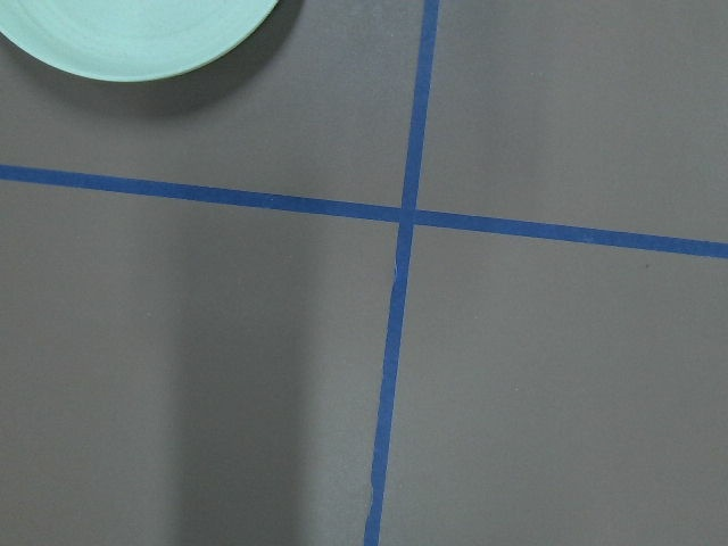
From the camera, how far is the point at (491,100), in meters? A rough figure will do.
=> 0.36 meters
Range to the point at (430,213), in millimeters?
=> 362 millimeters
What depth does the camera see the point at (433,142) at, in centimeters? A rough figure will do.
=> 36 centimeters
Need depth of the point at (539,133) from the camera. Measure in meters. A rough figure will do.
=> 0.36 meters
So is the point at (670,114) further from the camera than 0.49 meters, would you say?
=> no
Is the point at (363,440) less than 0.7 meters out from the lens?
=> yes
